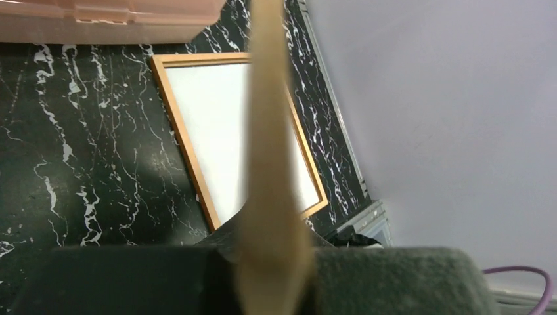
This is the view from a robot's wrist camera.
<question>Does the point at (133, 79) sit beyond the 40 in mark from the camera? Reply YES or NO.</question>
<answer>NO</answer>
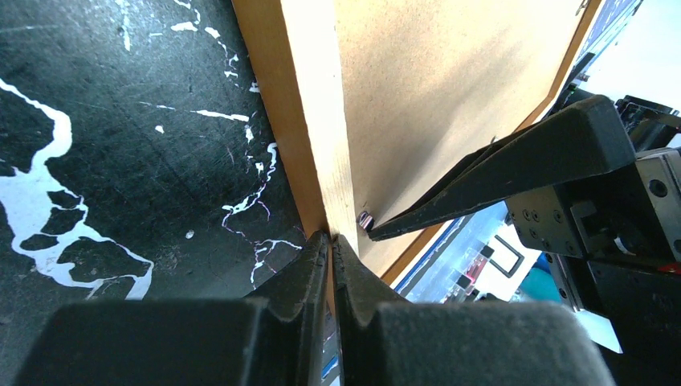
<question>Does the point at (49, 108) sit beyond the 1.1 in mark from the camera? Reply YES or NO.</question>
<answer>YES</answer>
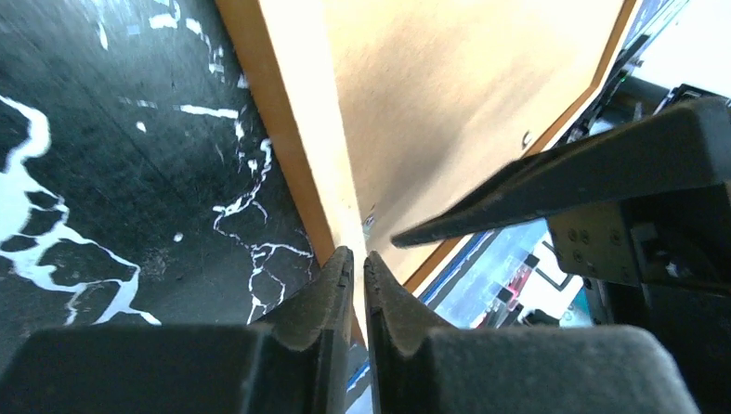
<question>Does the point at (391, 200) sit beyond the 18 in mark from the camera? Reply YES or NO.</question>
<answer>NO</answer>
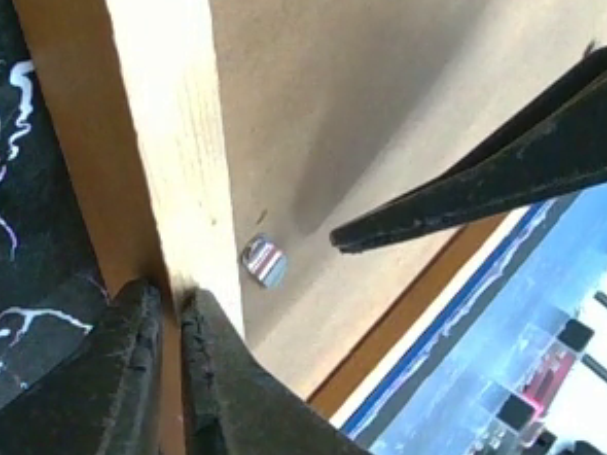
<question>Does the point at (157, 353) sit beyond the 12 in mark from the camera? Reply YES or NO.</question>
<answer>NO</answer>
